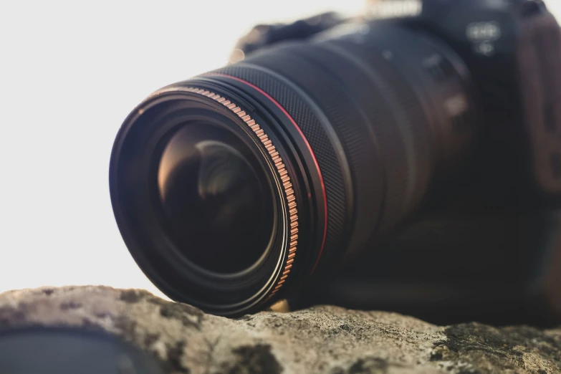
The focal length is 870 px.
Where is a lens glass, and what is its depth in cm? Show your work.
Location: (215, 198)
Endpoints: (190, 124), (239, 270)
Size in the image = √((239 − 190)² + (270 − 124)²) = 154 px
Physical size ≈ 5.5 cm
Depth = focal length × physical size / size in the image = 870 × 5.5 / 154 = 31.1 cm
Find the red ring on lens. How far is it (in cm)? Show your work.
Location: (307, 145)
Endpoints: (241, 79), (321, 255)
Size in the image = √((321 − 241)² + (255 − 79)²) = 193 px
Physical size ≈ 6.5 cm
Depth = focal length × physical size / size in the image = 870 × 6.5 / 193 = 29.3 cm
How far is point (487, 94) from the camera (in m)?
0.423
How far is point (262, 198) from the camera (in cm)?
30.1
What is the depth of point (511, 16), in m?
0.415
